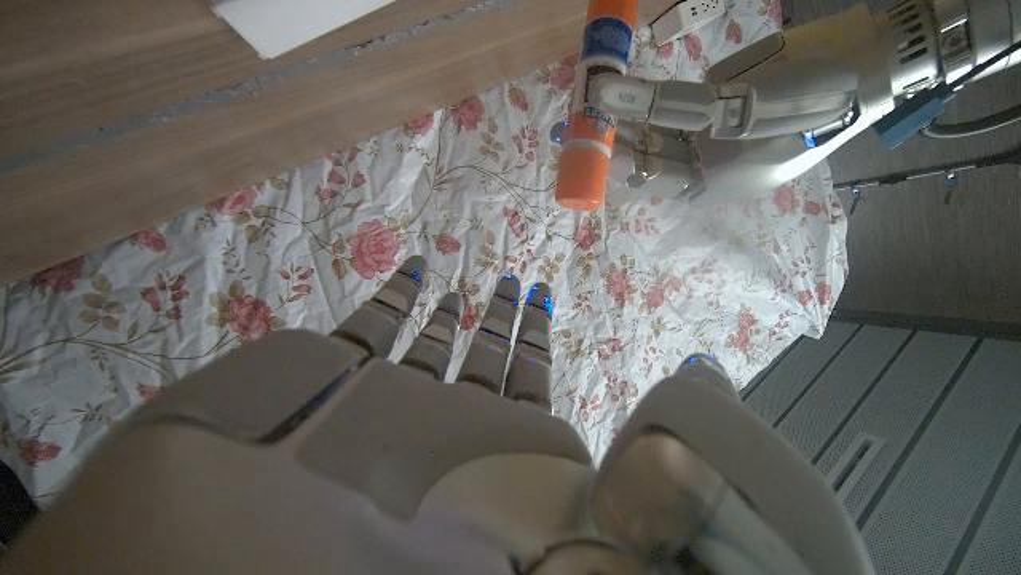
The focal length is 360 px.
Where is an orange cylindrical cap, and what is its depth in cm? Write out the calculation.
Pixel: (583, 168)
Edges: (558, 176), (604, 181)
Apparent size = sqrt((604 - 558)^2 + (181 - 176)^2) = 46 px
Real size: about 2.5 cm
Distance from the camera = focal length * real size / apparent size = 360 * 2.5 / 46 = 19.6 cm
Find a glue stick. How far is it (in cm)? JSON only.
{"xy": [591, 133], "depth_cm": 18.9}
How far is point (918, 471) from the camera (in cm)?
121.8
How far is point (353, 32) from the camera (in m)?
0.283
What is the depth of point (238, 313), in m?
0.508
